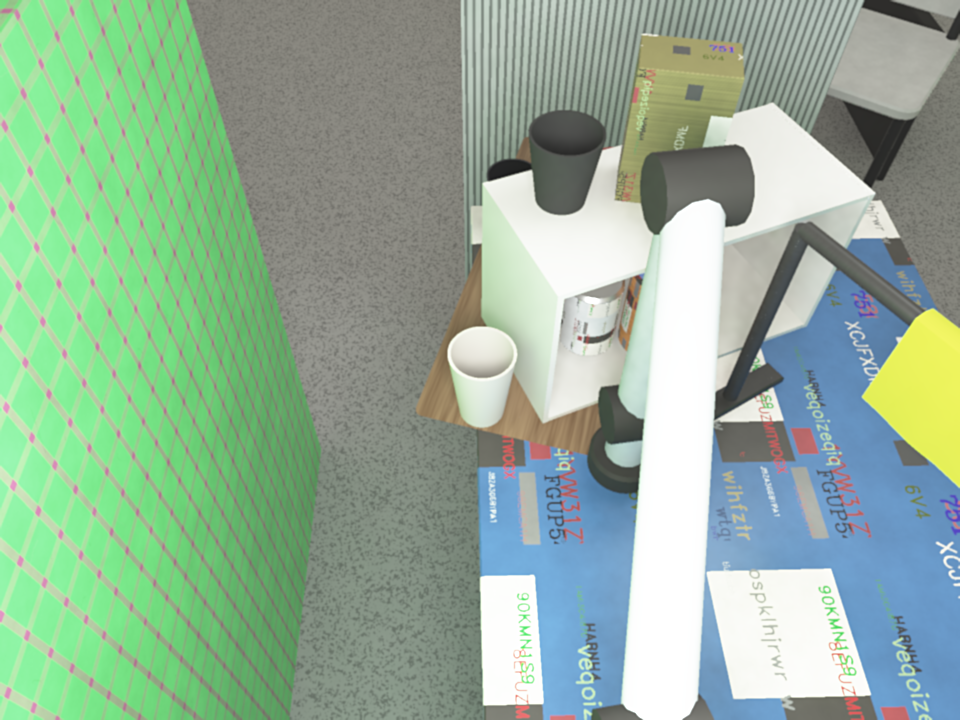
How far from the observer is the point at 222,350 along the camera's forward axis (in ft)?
3.525

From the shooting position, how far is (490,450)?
0.937m

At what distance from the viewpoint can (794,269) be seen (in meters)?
0.785

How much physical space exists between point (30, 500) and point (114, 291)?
0.753 feet

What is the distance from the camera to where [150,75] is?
2.761ft

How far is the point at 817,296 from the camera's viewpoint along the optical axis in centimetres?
101.1

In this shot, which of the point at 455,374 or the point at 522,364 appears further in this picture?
the point at 522,364

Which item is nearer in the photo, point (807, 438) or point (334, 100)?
point (807, 438)

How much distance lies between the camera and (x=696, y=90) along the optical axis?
0.747 metres

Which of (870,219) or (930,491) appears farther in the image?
(870,219)

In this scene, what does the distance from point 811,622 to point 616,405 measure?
30.6 centimetres

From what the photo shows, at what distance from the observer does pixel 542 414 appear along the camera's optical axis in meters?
0.951

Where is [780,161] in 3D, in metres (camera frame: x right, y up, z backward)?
(0.354, 0.234, -0.913)

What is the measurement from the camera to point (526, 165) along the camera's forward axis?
3.781 feet

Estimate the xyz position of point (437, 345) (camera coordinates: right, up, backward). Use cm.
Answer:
(-10.9, 3.7, -197.8)

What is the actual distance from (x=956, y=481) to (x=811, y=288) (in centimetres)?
37.6

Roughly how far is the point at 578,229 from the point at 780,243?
36.4cm
